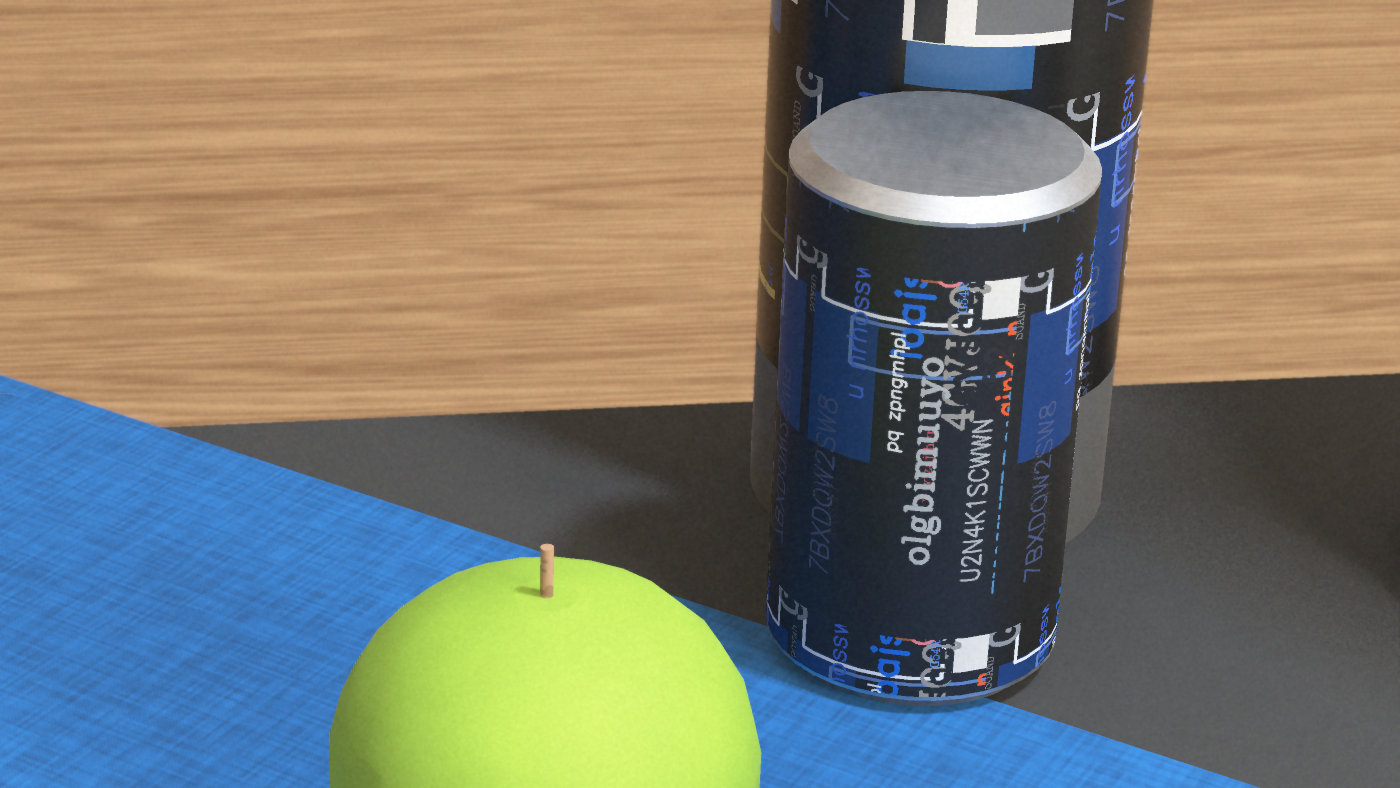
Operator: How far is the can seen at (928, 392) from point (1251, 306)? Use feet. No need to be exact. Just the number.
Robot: 7
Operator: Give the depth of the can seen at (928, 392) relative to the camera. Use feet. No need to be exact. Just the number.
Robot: 2
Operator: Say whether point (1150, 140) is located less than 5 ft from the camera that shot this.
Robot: nope
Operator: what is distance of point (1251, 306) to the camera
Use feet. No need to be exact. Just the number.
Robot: 9
